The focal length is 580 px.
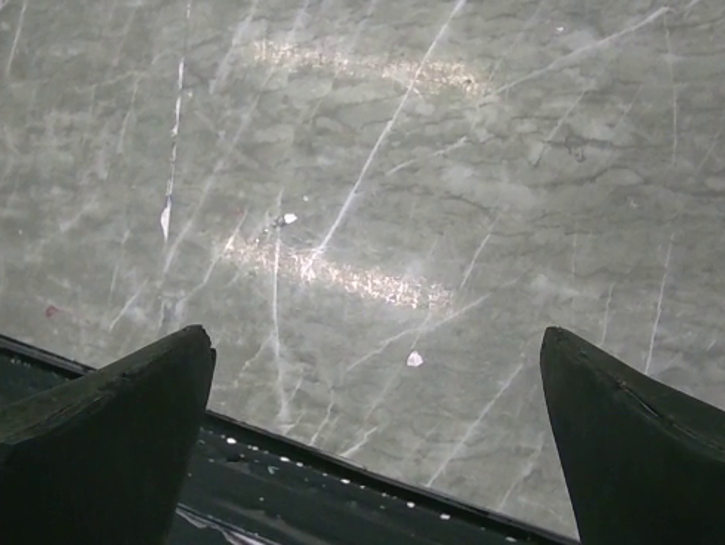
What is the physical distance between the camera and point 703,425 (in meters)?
0.081

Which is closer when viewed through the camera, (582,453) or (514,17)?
(582,453)

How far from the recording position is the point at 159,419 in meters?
0.118

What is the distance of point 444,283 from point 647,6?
0.161 meters

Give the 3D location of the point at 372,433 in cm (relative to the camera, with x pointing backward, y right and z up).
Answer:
(-33.7, 0.6, -9.3)

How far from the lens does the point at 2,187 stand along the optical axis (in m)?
0.419

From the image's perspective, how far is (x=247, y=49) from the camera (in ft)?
1.086

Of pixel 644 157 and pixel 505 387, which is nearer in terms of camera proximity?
pixel 644 157

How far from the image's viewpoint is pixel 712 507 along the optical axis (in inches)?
2.61

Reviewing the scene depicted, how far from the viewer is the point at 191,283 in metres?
0.370

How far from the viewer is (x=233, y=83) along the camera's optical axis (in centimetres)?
33.8

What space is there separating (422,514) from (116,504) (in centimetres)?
26.1

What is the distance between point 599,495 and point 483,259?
0.200 metres

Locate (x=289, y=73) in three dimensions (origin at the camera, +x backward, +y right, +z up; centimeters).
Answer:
(-32.3, -4.0, 11.0)

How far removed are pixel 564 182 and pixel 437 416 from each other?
14.2 cm

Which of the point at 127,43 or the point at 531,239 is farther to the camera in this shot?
the point at 127,43

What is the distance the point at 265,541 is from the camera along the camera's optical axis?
1.227ft

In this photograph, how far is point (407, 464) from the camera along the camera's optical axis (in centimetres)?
33.1

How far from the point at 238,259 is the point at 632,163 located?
223 millimetres

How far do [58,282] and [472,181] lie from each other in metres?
0.297

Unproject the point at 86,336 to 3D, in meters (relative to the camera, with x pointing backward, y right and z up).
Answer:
(-0.410, -0.190, -0.044)

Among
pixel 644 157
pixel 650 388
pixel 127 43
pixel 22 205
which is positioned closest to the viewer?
pixel 650 388

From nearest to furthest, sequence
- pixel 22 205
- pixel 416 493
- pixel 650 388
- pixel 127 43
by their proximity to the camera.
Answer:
1. pixel 650 388
2. pixel 416 493
3. pixel 127 43
4. pixel 22 205
